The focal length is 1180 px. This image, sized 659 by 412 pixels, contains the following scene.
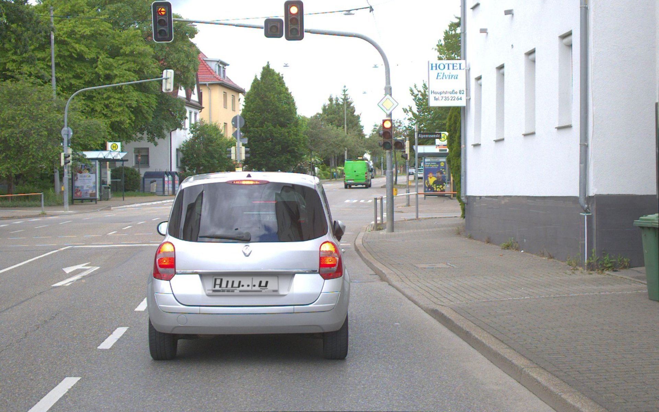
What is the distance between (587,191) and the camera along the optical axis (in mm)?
17382

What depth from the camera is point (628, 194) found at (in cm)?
1665

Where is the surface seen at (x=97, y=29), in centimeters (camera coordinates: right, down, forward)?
(-1396, -1040, 7144)

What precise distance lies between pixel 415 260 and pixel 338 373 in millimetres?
10925

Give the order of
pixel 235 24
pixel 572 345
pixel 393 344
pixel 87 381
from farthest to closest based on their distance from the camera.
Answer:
1. pixel 235 24
2. pixel 393 344
3. pixel 572 345
4. pixel 87 381

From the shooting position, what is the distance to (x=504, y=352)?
31.8ft

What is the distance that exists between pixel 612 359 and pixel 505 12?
14941 millimetres

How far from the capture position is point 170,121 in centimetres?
7834

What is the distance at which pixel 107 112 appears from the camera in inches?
2790

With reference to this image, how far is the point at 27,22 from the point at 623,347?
3106 centimetres

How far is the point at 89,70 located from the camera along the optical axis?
71.4 metres

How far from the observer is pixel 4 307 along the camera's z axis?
1404 cm

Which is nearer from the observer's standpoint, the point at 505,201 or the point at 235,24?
the point at 505,201

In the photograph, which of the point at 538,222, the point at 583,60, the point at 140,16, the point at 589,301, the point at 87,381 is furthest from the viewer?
the point at 140,16

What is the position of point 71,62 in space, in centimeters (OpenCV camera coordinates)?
(-1542, -836, 7092)

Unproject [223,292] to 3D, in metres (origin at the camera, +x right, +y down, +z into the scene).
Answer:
(-0.80, 0.69, 9.09)

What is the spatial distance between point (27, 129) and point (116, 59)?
1439 centimetres

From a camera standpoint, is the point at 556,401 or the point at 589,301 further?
the point at 589,301

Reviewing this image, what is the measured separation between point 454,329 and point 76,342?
375cm

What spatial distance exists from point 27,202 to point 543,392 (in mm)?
53228

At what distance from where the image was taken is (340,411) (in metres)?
7.71

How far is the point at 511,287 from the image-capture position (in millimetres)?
15215

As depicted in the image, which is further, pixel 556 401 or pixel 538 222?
pixel 538 222
